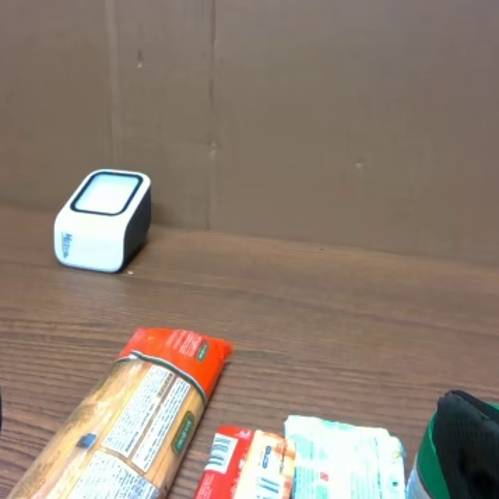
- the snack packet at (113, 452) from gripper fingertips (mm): 197
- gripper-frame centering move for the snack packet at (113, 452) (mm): left by 62, then down by 146
